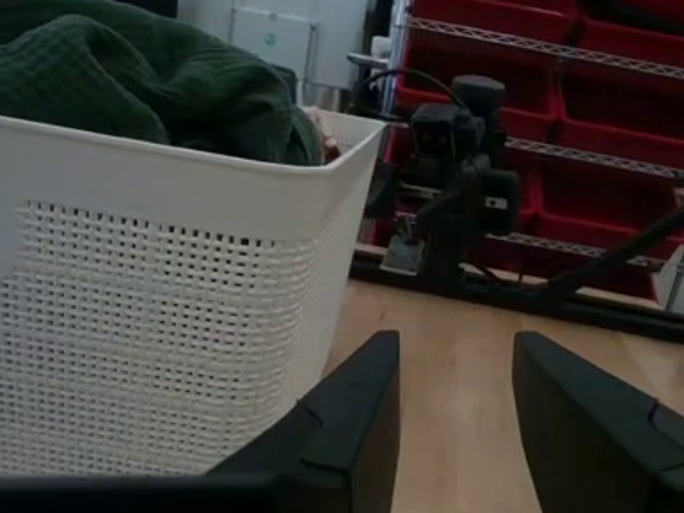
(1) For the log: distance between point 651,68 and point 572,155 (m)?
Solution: 0.43
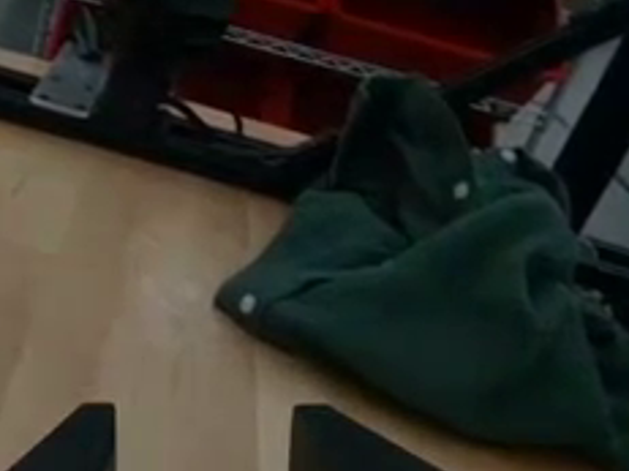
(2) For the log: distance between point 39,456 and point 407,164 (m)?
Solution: 0.57
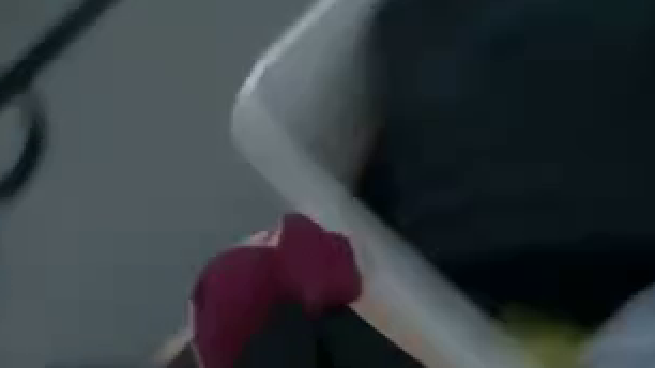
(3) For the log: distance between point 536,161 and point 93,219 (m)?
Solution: 1.26
